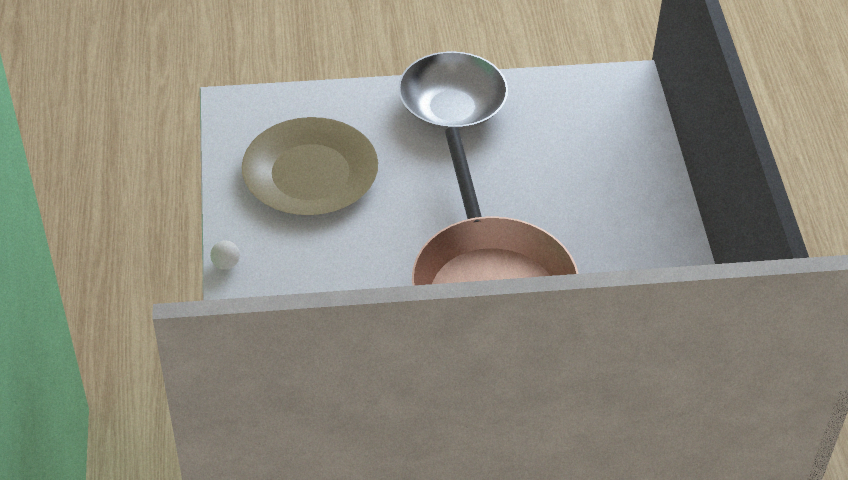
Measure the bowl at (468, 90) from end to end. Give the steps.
Physical size ~ 17.3 cm
Edge pixels: (399, 90), (507, 90)
Size in pixels = 507 - 399 = 108 px
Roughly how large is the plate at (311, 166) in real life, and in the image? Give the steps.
Physical size ~ 20.8 cm
Edge pixels: (242, 166), (377, 166)
Size in pixels = 377 - 242 = 135 px
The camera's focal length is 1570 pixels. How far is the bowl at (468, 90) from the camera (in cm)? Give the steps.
Distance from the camera = focal length * physical size / size in pixels = 1570 * 17.3 / 108 = 251.5 cm
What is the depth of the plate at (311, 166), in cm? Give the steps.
Distance from the camera = focal length * physical size / size in pixels = 1570 * 20.8 / 135 = 241.9 cm
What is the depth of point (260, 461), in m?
1.80
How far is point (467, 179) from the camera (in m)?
2.35
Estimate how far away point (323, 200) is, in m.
2.38
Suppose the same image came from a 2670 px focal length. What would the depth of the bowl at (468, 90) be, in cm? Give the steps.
Distance from the camera = focal length * physical size / size in pixels = 2670 * 17.3 / 108 = 427.7 cm
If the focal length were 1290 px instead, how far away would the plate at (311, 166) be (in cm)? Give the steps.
Distance from the camera = focal length * physical size / size in pixels = 1290 * 20.8 / 135 = 198.8 cm
